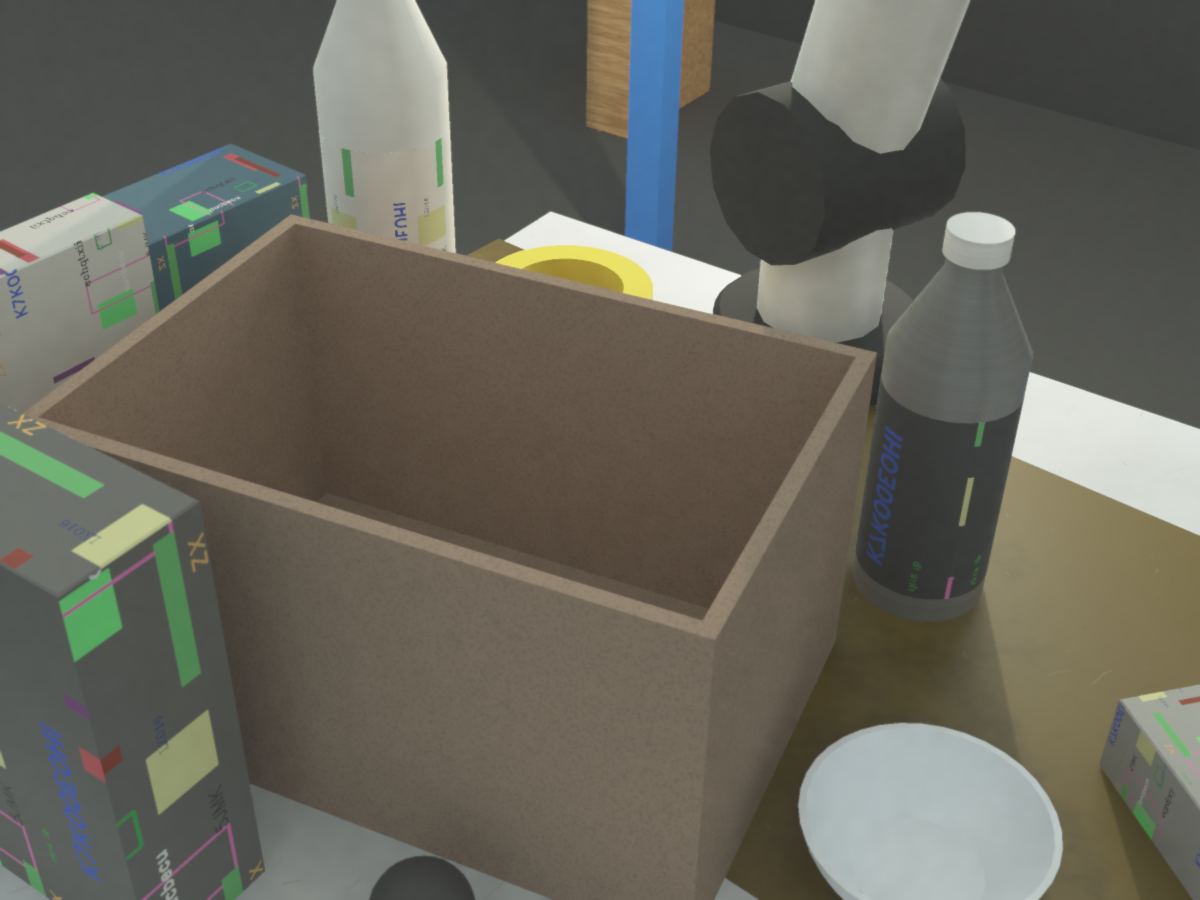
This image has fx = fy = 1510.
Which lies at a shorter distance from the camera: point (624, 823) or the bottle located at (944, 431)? Point (624, 823).
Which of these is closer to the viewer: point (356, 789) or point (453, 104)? Point (356, 789).
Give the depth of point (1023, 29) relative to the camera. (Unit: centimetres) 307.8 cm.
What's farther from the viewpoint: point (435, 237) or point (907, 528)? Point (435, 237).
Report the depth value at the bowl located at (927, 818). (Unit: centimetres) 65.9 cm.
